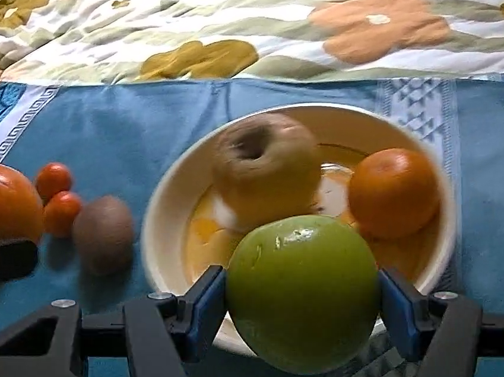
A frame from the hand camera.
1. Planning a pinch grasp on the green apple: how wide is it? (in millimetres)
45 mm
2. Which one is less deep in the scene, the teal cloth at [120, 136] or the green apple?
the green apple
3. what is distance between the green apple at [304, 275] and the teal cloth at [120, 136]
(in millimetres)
349 mm
